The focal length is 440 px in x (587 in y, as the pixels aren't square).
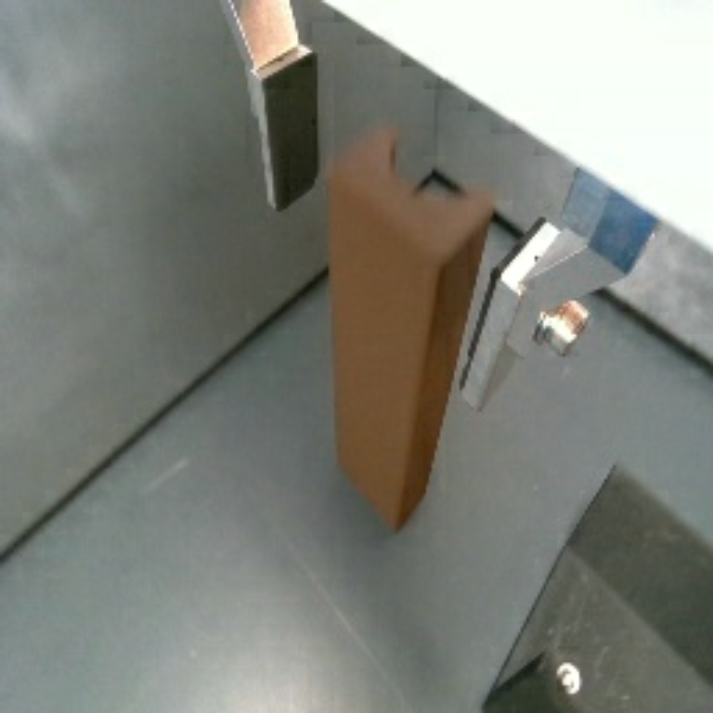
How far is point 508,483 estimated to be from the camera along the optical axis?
0.825 ft

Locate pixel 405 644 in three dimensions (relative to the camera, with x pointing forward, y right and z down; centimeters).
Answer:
(21.2, 2.8, 10.5)

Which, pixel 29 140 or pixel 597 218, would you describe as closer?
pixel 597 218

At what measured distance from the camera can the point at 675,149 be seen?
62 mm

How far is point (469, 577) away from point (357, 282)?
14.2 centimetres

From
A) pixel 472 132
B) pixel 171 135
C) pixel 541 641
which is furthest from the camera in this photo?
pixel 472 132

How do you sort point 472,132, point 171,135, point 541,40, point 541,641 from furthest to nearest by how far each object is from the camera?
point 472,132
point 171,135
point 541,641
point 541,40

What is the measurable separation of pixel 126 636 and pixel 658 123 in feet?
0.824

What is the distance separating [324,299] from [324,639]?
6.79 inches

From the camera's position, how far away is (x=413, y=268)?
0.129m

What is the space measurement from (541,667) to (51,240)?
0.273 metres

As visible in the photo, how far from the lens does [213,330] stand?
28.1 centimetres

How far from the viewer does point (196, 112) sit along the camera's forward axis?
0.272 m

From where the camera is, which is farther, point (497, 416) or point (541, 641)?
point (497, 416)

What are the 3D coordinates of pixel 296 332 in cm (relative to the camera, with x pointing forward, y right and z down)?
(30.5, -3.6, -1.4)

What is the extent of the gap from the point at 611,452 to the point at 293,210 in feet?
0.776

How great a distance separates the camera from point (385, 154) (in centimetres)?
14.3

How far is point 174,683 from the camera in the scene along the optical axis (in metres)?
0.204

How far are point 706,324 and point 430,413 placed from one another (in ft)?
0.740

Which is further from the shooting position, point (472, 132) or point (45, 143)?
point (472, 132)

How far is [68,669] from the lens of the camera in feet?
0.678

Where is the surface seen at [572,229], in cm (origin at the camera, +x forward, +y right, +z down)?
(9.3, 4.8, -2.1)

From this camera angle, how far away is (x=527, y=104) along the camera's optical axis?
0.075m
